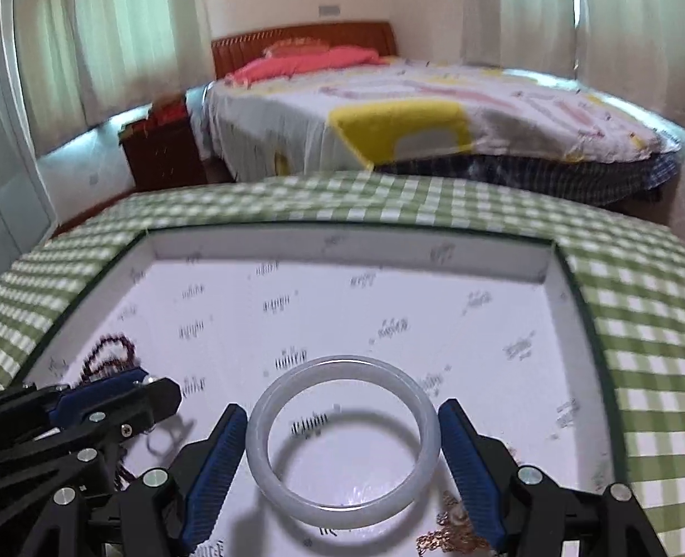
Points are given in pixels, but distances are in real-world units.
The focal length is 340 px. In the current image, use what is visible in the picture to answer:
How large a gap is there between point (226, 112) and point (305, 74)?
68.1 cm

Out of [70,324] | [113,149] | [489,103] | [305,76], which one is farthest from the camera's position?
[113,149]

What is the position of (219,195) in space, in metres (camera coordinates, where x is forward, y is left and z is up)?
(0.394, 0.150, 0.105)

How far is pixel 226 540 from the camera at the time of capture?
4.04 inches

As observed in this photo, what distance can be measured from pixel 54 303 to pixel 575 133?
949 millimetres

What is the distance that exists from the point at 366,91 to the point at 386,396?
58.8cm

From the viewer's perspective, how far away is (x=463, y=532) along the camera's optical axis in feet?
0.32

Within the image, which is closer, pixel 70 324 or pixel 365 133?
pixel 70 324

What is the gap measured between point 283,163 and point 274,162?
0.05m

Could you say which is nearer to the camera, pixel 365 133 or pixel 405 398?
pixel 405 398

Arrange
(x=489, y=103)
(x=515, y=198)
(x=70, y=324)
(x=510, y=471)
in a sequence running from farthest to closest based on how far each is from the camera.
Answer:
(x=489, y=103) > (x=515, y=198) > (x=70, y=324) > (x=510, y=471)

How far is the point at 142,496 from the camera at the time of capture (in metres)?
0.06

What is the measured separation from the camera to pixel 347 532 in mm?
104

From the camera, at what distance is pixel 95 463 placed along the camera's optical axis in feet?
0.22

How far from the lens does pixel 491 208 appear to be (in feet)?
1.11

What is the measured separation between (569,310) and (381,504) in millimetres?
146

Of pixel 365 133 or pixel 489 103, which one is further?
pixel 489 103

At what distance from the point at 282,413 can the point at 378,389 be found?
4.9cm

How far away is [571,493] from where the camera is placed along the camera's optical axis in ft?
0.20

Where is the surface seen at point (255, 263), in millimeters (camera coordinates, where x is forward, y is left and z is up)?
(255, 66, 12)

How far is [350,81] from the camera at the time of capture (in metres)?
0.75

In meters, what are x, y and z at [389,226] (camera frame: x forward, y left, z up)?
(0.222, -0.031, 0.035)

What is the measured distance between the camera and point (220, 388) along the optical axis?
167 millimetres
